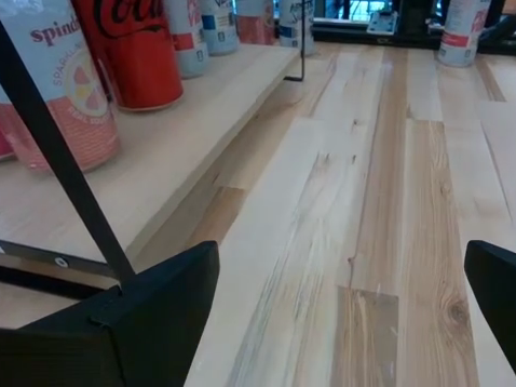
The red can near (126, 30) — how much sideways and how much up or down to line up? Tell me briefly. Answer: Approximately 16.3 cm left and 8.6 cm up.
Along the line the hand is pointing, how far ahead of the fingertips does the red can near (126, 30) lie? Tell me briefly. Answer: About 21.8 cm along the axis.
